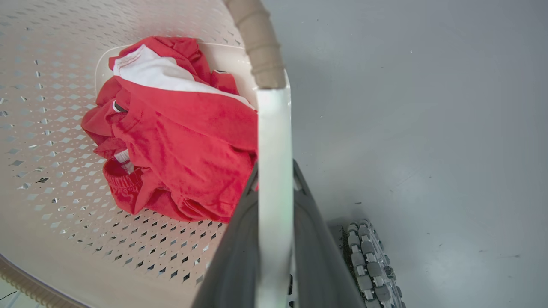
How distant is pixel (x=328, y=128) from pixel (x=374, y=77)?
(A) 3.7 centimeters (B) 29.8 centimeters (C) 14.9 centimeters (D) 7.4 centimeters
D
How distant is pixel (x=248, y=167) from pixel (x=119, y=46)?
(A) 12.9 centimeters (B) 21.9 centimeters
B
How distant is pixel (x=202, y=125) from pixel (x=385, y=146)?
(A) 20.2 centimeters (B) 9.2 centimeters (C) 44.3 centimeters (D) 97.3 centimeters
A
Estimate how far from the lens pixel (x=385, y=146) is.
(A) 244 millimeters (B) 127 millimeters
A
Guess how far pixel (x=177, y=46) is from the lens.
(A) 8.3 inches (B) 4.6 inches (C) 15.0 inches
A
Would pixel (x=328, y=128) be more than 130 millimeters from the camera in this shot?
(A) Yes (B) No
A
